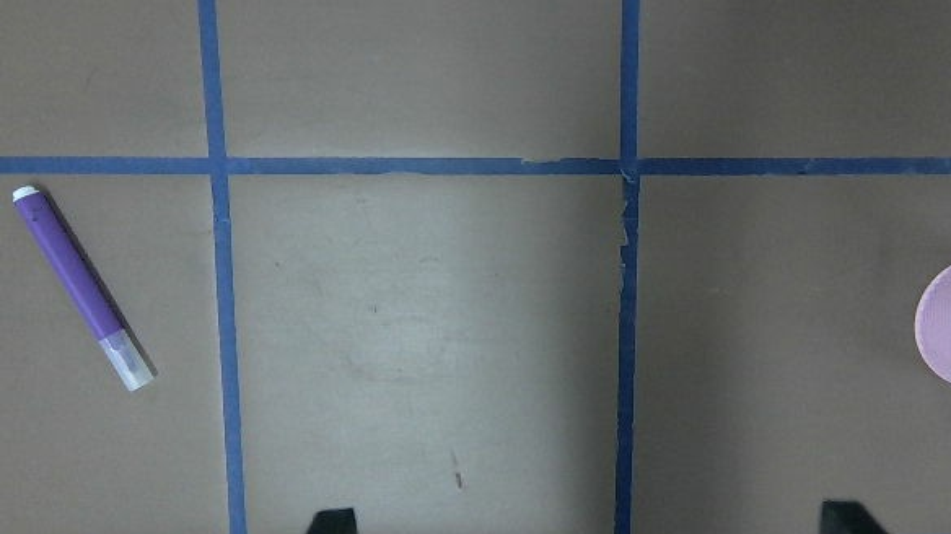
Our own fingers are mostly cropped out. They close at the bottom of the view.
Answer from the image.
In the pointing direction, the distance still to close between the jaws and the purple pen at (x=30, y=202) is 28cm.
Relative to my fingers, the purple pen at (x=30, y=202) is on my left.
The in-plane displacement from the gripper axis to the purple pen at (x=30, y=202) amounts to 30cm to the left and 5cm up.
